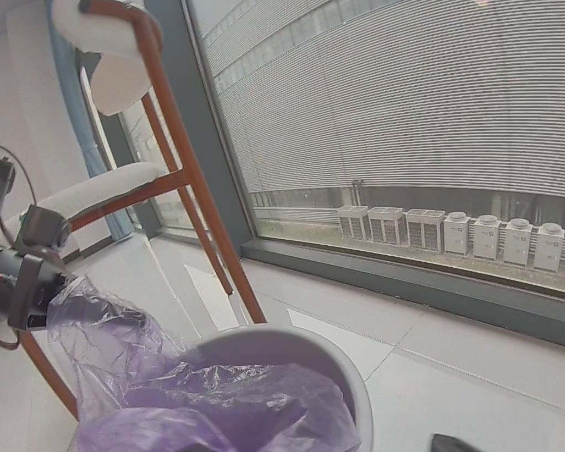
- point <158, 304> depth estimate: 100.2 centimetres
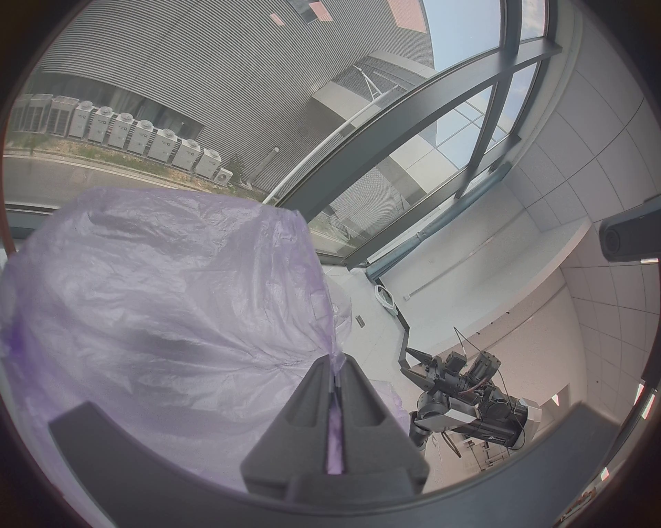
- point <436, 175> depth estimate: 145.2 centimetres
